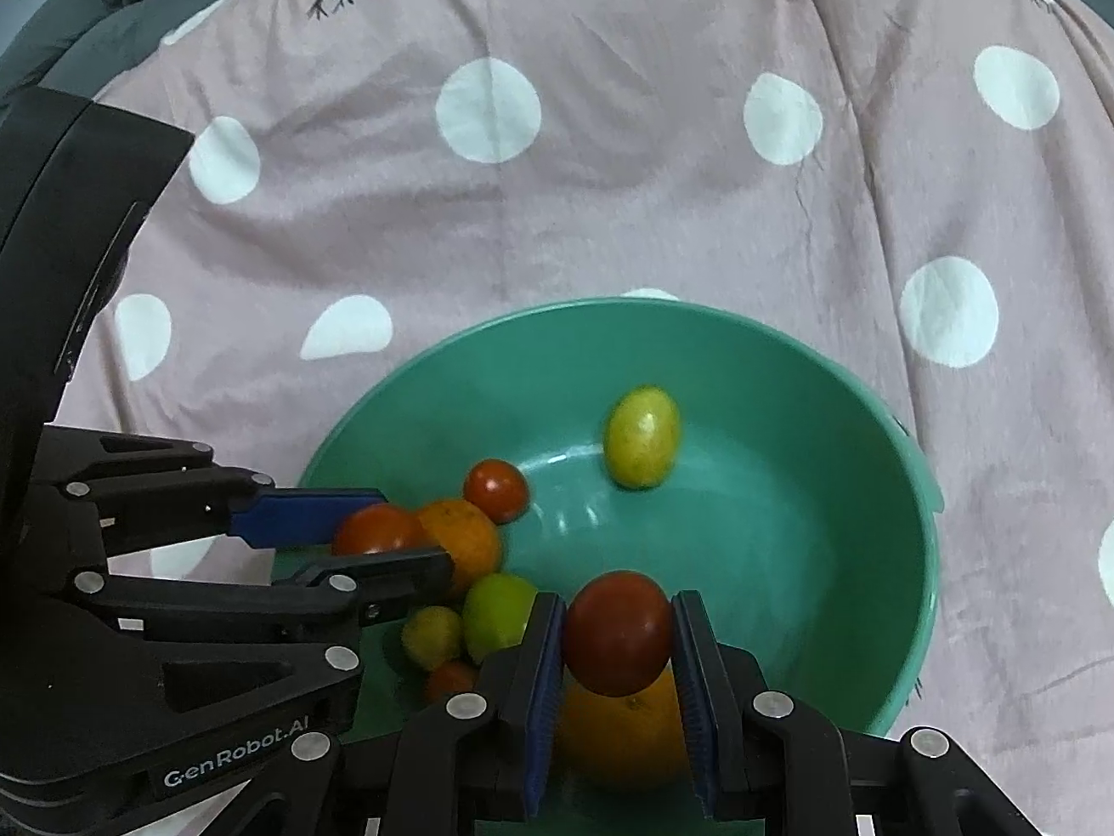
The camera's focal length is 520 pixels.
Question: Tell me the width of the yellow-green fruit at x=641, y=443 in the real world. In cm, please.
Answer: Around 3.3 cm across.

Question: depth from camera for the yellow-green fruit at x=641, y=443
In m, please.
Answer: 0.220 m.

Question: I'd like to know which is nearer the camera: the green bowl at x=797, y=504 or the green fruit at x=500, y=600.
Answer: Should be the green fruit.

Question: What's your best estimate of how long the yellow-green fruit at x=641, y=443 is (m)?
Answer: That's around 0.046 m.

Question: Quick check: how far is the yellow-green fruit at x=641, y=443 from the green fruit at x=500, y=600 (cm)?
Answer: Estimated: 8.8 cm.

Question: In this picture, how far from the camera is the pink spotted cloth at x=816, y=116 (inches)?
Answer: Around 11.1 in.

